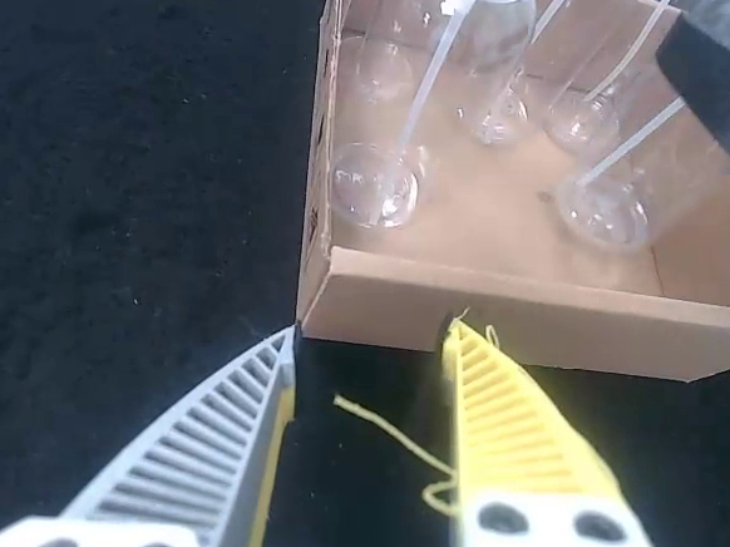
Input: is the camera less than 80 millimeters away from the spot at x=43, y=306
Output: Nope
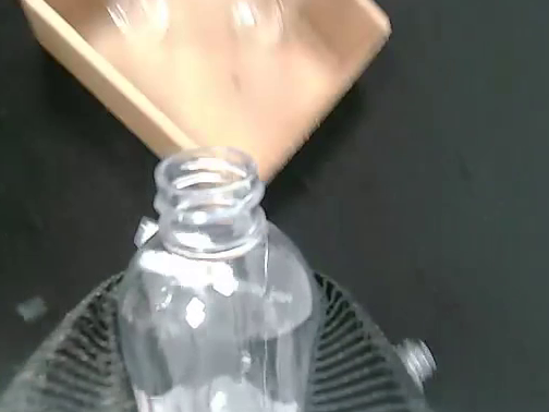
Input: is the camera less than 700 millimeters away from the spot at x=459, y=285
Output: Yep
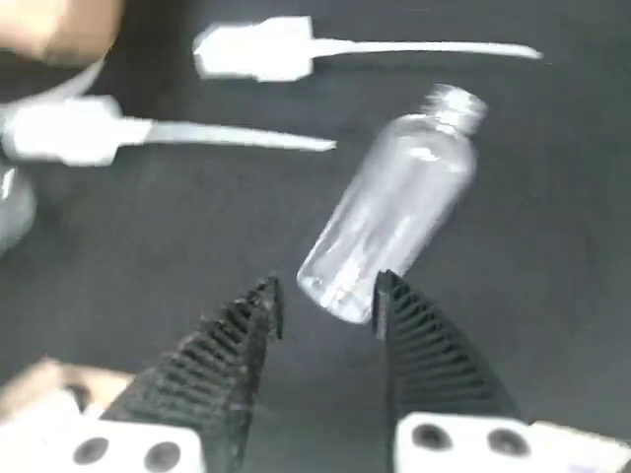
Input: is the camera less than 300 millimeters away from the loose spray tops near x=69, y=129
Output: Yep
